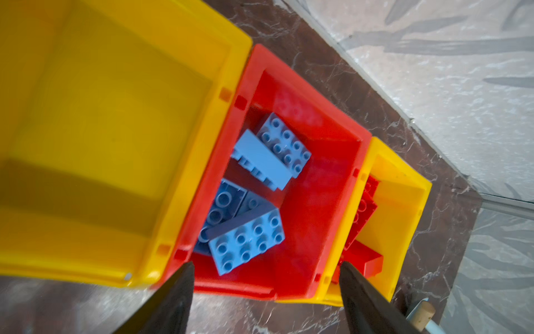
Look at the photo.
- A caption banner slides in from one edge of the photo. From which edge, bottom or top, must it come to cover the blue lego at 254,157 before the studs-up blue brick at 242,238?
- Top
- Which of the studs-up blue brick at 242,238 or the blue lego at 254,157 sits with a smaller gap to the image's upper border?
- The blue lego
